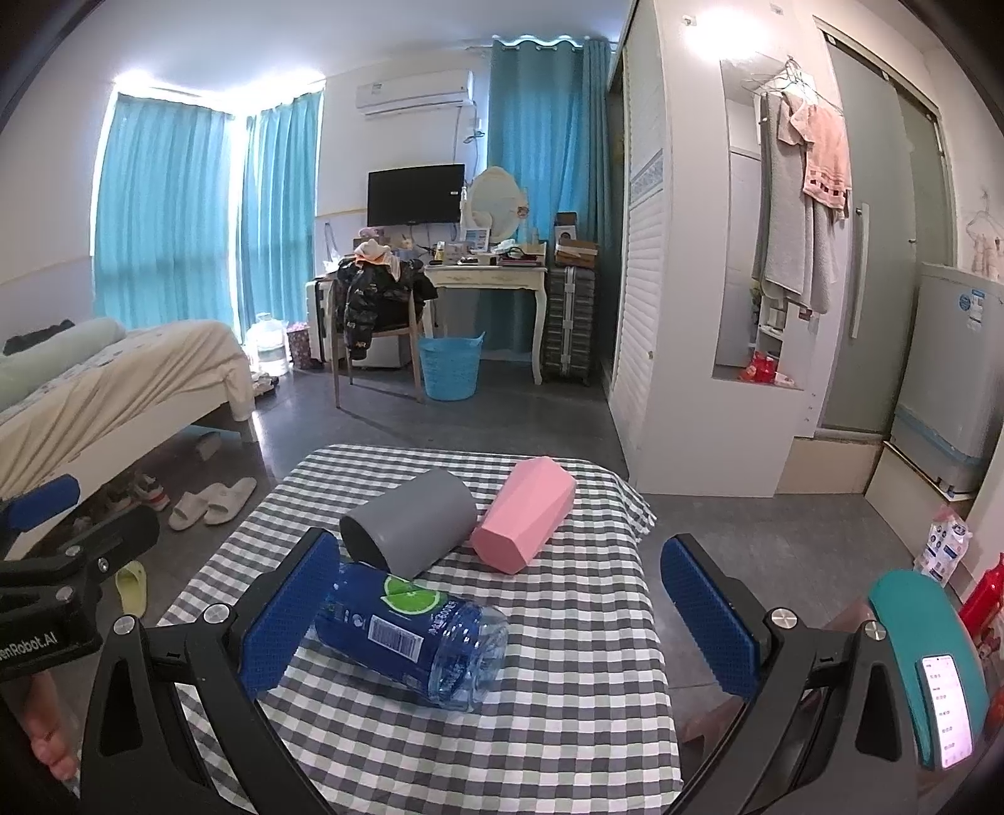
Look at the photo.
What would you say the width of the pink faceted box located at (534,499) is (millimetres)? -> Around 56 millimetres
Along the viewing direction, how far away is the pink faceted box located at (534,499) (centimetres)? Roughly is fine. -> Around 31 centimetres
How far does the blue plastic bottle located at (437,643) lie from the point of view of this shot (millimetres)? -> Around 175 millimetres
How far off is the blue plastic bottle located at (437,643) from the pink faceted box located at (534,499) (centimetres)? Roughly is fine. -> Around 16 centimetres
